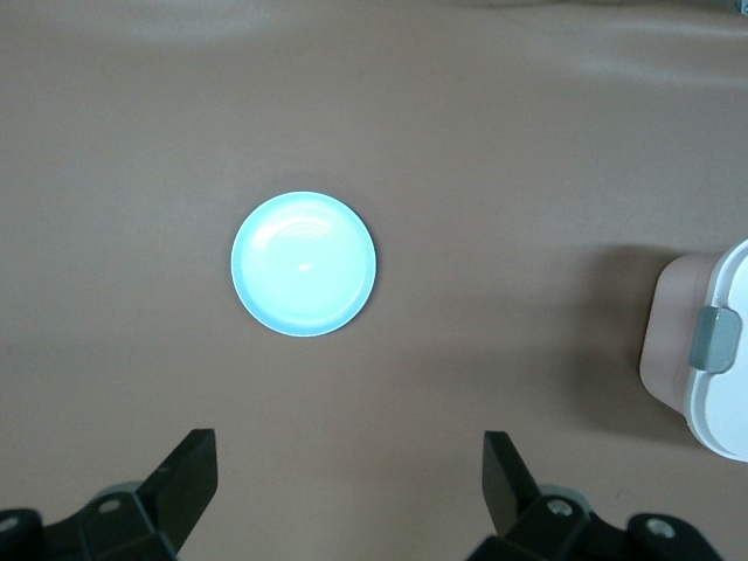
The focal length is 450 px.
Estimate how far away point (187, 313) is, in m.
0.60
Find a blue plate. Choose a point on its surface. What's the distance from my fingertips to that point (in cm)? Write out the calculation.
Where the fingertips would meet: pixel (349, 456), depth ≈ 16.4 cm
Blue plate: pixel (302, 254), depth ≈ 59.1 cm
Forward = object depth - fingertip depth = 59.1 - 16.4 = 42.7 cm
Right of the fingertips ≈ -8.8 cm
Down from the fingertips ≈ -10.3 cm
Total distance = sqrt(forward^2 + right^2 + down^2) = sqrt(42.7^2 + (-8.8)^2 + (-10.3)^2) = 44.8 cm
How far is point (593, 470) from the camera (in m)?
0.62
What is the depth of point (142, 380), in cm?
60.9
